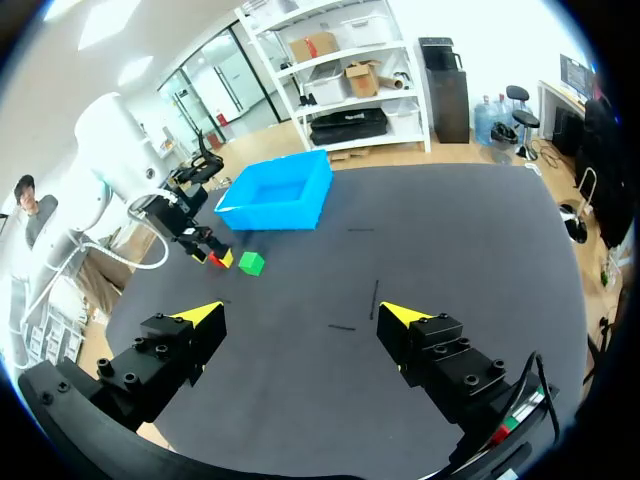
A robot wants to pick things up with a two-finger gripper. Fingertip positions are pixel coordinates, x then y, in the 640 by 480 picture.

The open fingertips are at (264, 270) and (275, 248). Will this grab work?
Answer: No

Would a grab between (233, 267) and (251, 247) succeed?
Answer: No

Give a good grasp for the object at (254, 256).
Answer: [[249, 279], [260, 254]]

